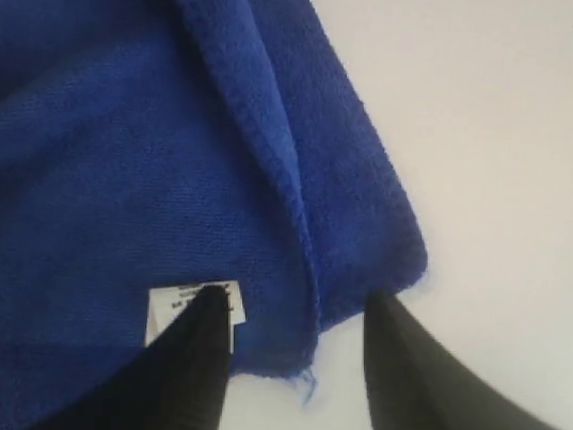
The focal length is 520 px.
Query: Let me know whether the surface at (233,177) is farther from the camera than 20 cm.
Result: no
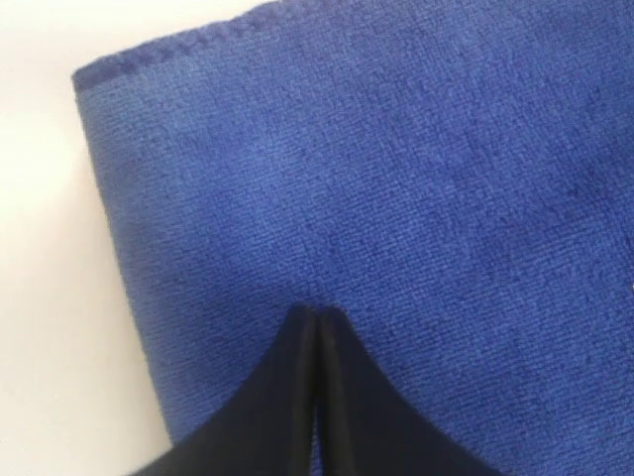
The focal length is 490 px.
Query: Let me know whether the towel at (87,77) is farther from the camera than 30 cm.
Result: no
